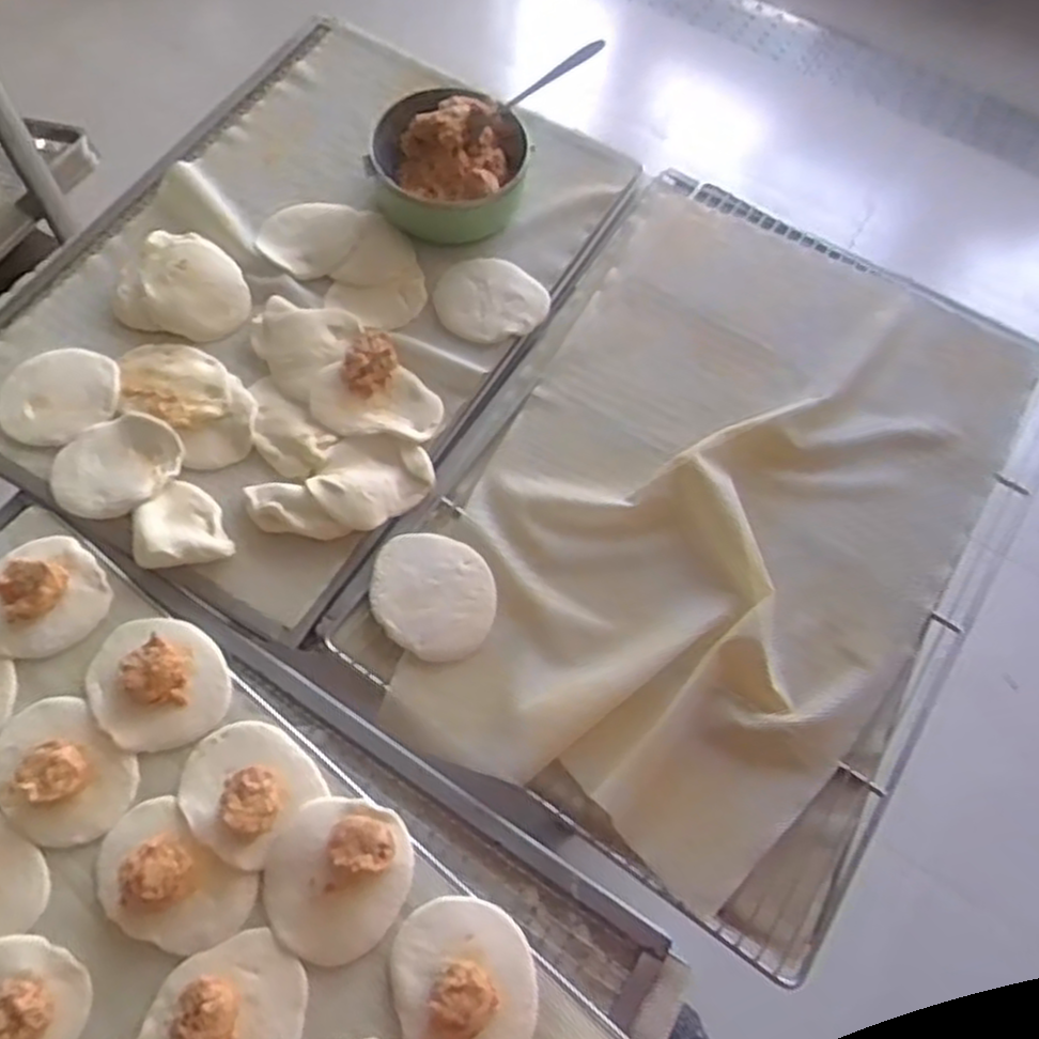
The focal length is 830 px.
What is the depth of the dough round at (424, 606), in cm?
63.1
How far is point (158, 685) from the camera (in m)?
0.574
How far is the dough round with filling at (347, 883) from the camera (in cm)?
53.8
